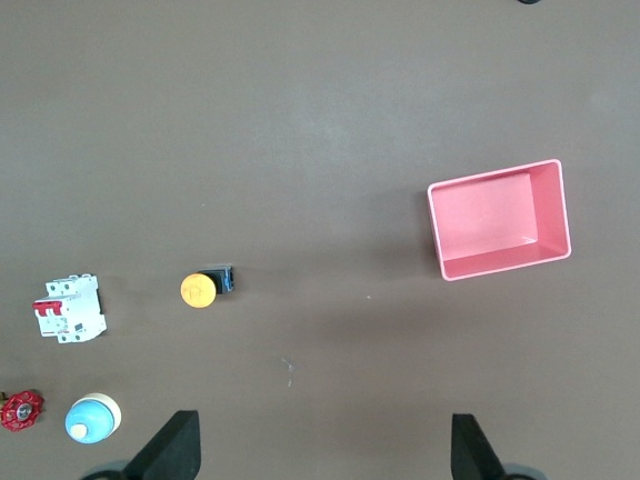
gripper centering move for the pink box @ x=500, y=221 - Right 19.1 cm; up 7.4 cm
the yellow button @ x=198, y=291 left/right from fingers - Left 16.4 cm
